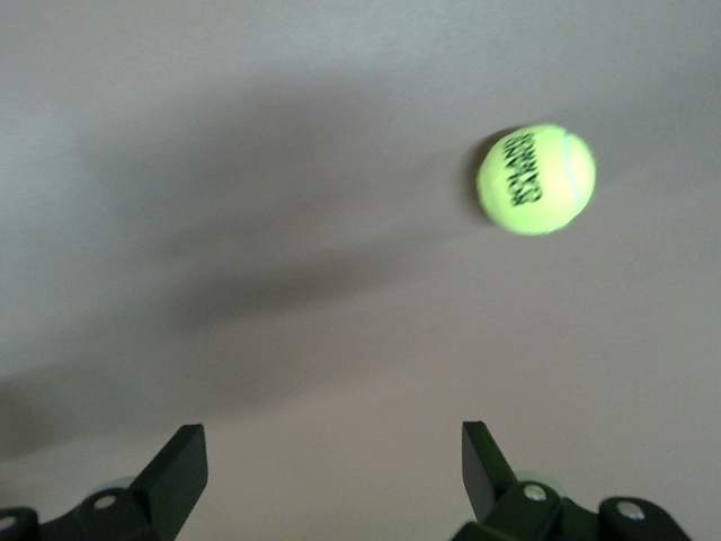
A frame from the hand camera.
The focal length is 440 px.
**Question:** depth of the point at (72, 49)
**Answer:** It's roughly 26.2 cm from the lens.

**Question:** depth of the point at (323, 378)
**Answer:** It's roughly 37.5 cm from the lens.

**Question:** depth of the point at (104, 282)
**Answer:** It's roughly 32.7 cm from the lens.

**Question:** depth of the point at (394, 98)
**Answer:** It's roughly 28.4 cm from the lens.

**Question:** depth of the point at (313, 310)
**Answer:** It's roughly 34.7 cm from the lens.

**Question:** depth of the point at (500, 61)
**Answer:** It's roughly 27.7 cm from the lens.

